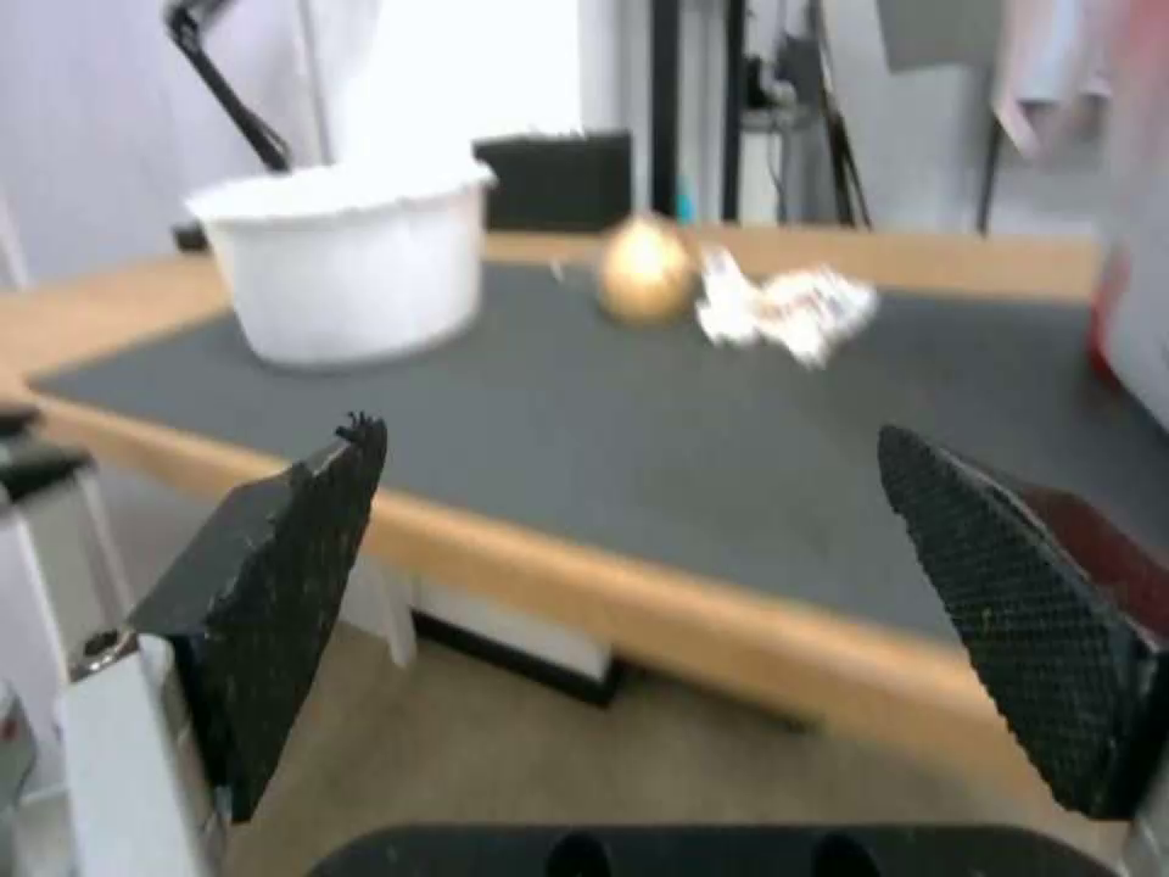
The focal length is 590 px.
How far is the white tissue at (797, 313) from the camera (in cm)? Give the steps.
Real size ≈ 12.5 cm
Opposite edges: (705, 297), (864, 325)
Size in pixels = √((864 − 705)² + (325 − 297)²) = 161 px
Depth = focal length × real size / size in pixels = 590 × 12.5 / 161 = 45.8 cm
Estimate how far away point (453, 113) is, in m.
1.000
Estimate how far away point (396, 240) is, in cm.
41.9
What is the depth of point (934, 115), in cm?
253.9
